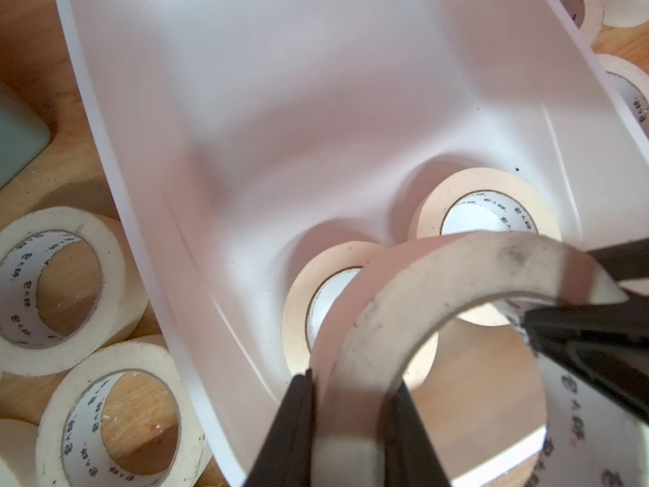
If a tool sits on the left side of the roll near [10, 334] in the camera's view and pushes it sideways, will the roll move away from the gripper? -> no
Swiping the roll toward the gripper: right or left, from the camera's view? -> right
